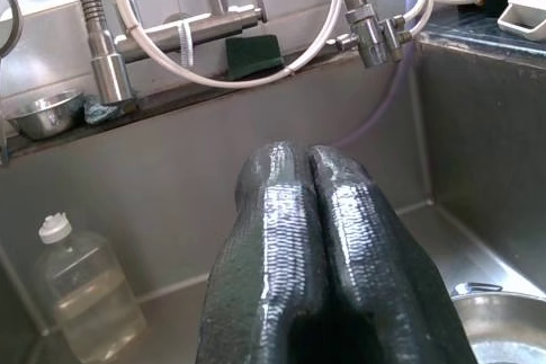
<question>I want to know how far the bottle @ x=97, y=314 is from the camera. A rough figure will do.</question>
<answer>Roughly 48 centimeters</answer>
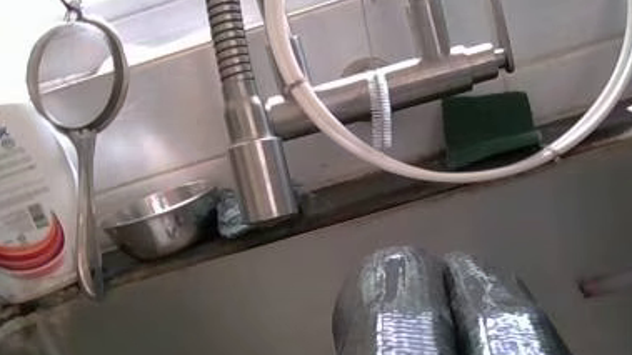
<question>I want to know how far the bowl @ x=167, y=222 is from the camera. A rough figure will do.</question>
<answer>Roughly 46 centimeters</answer>
